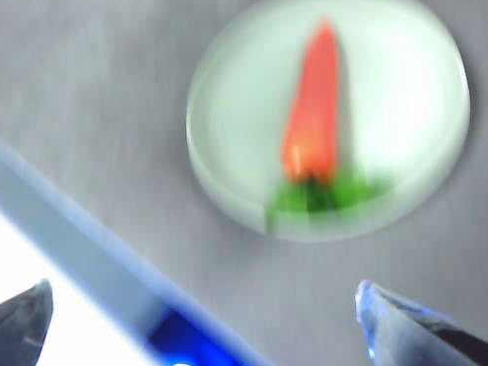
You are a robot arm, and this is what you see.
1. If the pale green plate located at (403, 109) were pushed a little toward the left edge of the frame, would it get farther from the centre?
no
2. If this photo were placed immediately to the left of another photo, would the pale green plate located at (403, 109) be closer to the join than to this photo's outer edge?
yes
